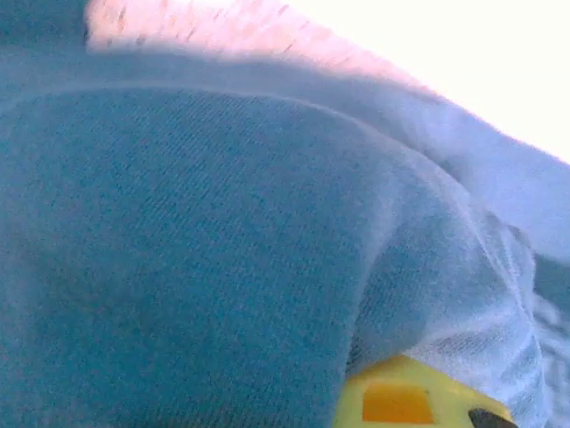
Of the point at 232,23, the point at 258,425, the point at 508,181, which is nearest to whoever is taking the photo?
the point at 258,425

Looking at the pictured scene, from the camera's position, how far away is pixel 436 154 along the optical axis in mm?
259

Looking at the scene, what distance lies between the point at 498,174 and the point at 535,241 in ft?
0.171

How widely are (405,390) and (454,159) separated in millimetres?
219

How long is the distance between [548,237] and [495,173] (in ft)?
0.197

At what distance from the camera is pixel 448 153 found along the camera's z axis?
0.262 m

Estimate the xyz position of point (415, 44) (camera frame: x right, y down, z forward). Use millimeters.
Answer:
(78, -101, 262)

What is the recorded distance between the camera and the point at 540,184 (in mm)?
284

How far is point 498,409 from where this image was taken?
0.062 m

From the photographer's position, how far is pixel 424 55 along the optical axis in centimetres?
26.4

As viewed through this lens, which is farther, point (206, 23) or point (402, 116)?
point (402, 116)

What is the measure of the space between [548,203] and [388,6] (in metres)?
0.164

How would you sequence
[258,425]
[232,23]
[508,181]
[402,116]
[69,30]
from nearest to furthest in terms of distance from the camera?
[258,425] → [69,30] → [232,23] → [402,116] → [508,181]

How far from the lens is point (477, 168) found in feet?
0.884

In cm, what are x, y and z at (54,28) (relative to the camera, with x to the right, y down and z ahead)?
(-10.1, -8.2, 20.1)

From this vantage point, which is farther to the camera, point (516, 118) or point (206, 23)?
point (516, 118)

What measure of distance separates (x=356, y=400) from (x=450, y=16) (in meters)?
0.269

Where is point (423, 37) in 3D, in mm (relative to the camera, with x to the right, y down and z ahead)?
(84, -106, 264)

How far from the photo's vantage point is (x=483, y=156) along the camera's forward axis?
0.271m

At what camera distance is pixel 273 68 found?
23.2 centimetres

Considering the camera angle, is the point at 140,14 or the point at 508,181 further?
the point at 508,181

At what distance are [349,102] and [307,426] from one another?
206 mm

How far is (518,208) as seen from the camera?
27.9 centimetres
